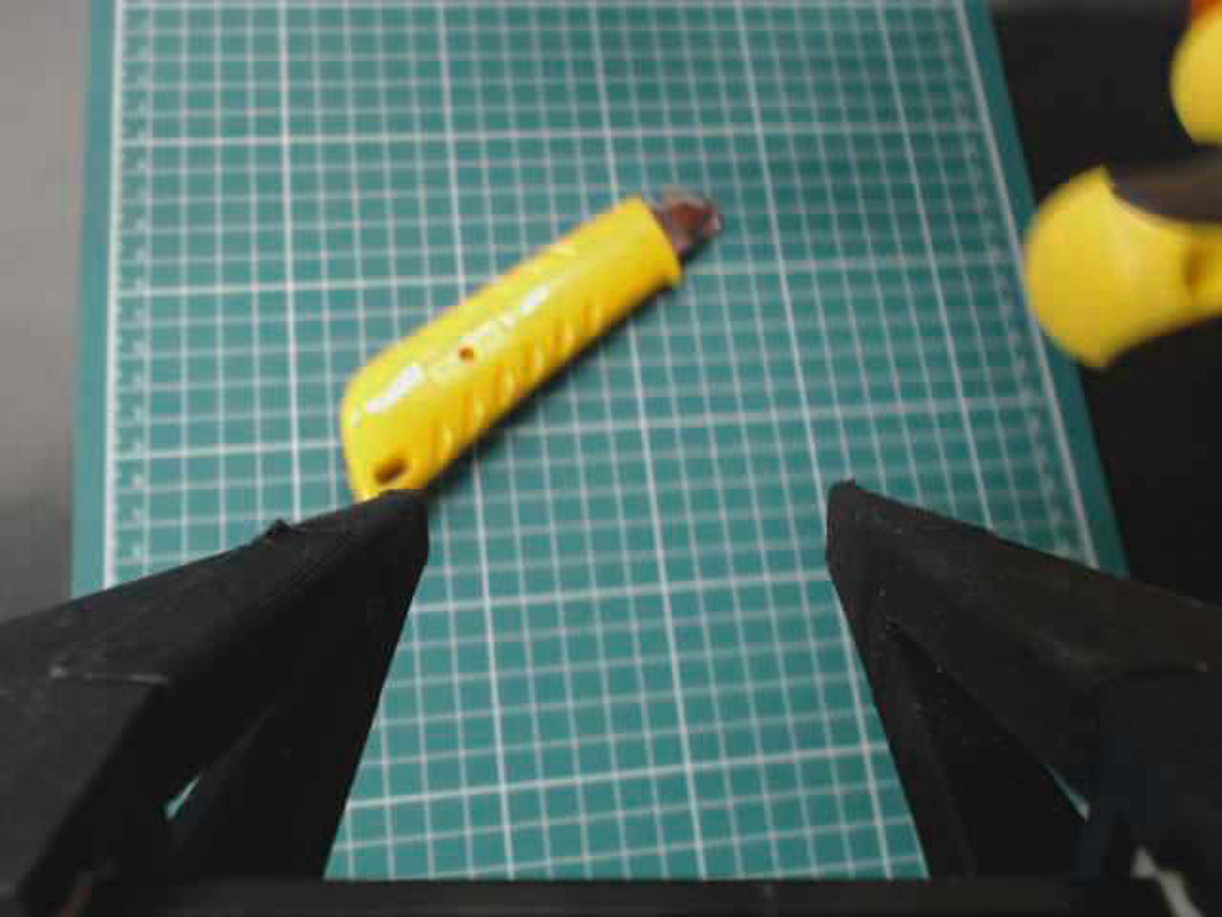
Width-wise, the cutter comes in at three centimetres.
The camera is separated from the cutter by thirty-four centimetres.
